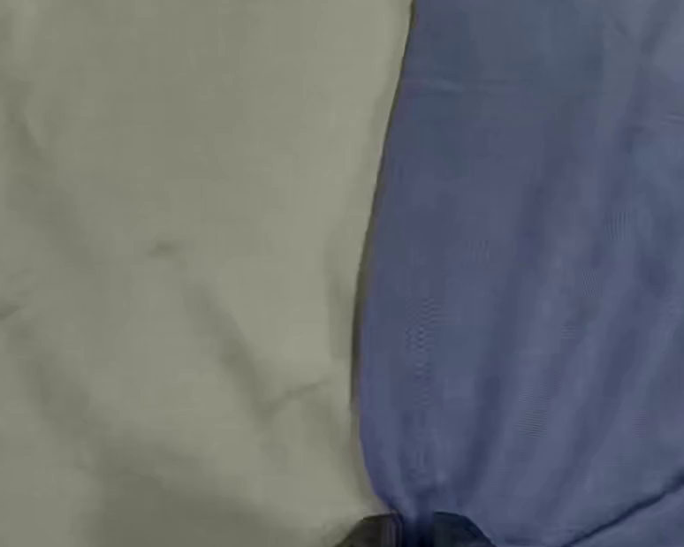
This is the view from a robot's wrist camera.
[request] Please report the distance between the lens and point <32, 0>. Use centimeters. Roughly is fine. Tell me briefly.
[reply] From the lens, point <32, 0> is about 23 centimeters away.
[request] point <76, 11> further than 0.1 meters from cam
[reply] yes
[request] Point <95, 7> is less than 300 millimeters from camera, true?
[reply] yes
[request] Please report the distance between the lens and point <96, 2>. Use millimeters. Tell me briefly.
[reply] From the viewpoint of this photo, point <96, 2> is 224 millimeters away.
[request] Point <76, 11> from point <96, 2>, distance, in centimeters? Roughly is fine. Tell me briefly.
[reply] Measured in 3D, the distance from point <76, 11> to point <96, 2> is 1 centimeter.
